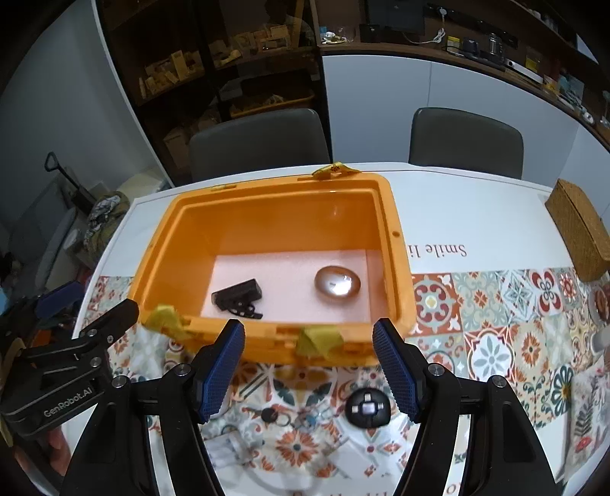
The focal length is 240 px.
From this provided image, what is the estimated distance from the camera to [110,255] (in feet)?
1.563

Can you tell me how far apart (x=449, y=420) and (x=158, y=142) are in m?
1.308

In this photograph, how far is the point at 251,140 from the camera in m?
0.534

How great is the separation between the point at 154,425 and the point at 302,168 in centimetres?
59.8

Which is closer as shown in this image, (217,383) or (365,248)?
(217,383)

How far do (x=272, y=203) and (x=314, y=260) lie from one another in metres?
0.116

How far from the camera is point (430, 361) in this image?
0.861 ft

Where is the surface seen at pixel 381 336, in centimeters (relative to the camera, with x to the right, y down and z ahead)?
(3.1, 3.1, 9.3)

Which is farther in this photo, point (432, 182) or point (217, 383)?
point (432, 182)

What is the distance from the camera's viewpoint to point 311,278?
0.347 meters

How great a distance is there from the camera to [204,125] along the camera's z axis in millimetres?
917

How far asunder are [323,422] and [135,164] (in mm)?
1835

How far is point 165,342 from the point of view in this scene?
1.071 feet

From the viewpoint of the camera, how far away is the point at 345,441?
0.225 m

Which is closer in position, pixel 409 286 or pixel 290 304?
pixel 409 286

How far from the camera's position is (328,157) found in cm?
55.9

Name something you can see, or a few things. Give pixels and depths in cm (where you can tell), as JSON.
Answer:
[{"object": "black round remote", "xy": [367, 411], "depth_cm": 22.3}, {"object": "patterned tile mat", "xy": [496, 324], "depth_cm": 26.7}, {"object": "orange plastic bin", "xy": [400, 275], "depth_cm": 18.3}, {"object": "woven box", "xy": [580, 233]}, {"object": "key ring", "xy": [273, 415]}]

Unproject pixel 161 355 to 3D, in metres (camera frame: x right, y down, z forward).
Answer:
(-0.244, 0.153, 0.314)
